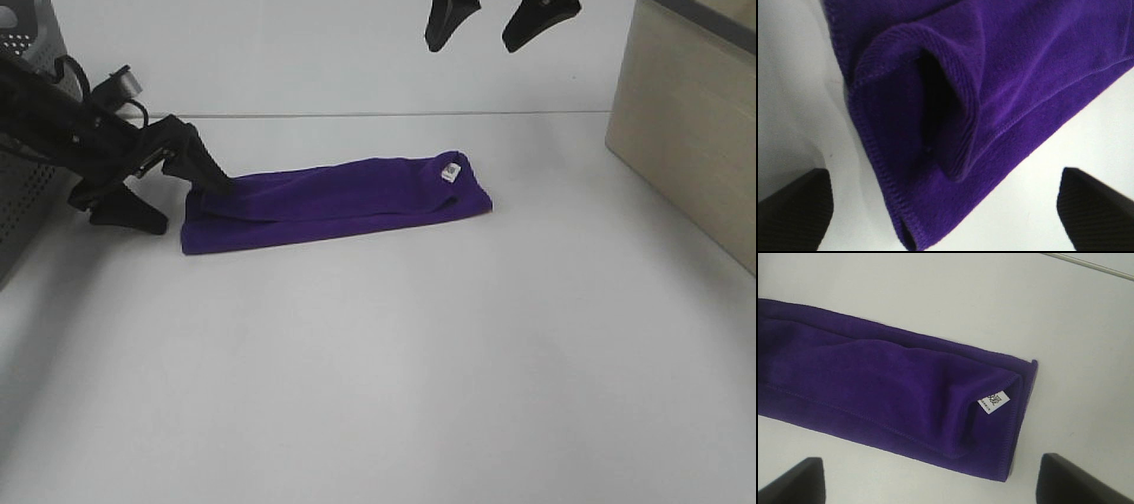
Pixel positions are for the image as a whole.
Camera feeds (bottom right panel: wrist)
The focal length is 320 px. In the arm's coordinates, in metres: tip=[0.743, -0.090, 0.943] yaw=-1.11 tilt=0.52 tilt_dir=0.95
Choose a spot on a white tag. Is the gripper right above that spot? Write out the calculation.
White tag: pixel (997, 401)
Spot straight below the gripper: (976, 446)
Error right in the image ≈ 0.020 m
Error up in the image ≈ 0.041 m
Image right, in the arm's axes = (cos(yaw), sin(yaw)) = (cos(-1.11), sin(-1.11)) = (0.445, -0.896)
Image up, in the arm's axes = (-sin(yaw), cos(yaw)) = (0.896, 0.445)
Move = error right × image right + error up × image up = 0.020 × (0.445, -0.896) + 0.041 × (0.896, 0.445) = (0.046, 0.000) m
Goal = tip + move = (0.743, -0.090) + (0.046, 0.000) = (0.789, -0.090) m
Distance to move = √(0.046² + 0.000²) = 0.046 m
Lined up (within 0.02 m)? 0.046 ≥ 0.02, so no
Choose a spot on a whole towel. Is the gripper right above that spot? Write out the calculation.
Whole towel: pixel (872, 381)
Spot straight below the gripper: (976, 446)
Error right in the image ≈ -0.103 m
Error up in the image ≈ 0.063 m
Image right, in the arm's axes = (cos(yaw), sin(yaw)) = (cos(-1.11), sin(-1.11)) = (0.445, -0.896)
Image up, in the arm's axes = (-sin(yaw), cos(yaw)) = (0.896, 0.445)
Move = error right × image right + error up × image up = -0.103 × (0.445, -0.896) + 0.063 × (0.896, 0.445) = (0.011, 0.120) m
Goal = tip + move = (0.743, -0.090) + (0.011, 0.120) = (0.754, 0.030) m
Distance to move = √(0.011² + 0.120²) = 0.121 m
Lined up (within 0.02 m)? 0.121 ≥ 0.02, so no
